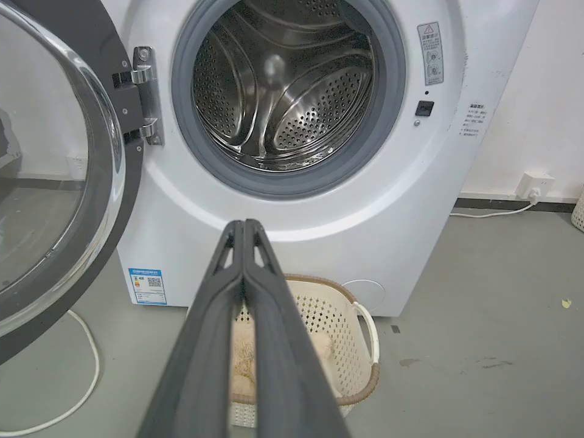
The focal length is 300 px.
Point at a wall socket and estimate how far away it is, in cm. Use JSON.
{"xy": [536, 180], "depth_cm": 99.7}
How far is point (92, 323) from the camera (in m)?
0.665
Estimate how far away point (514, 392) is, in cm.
55.4
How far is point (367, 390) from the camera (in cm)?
40.2
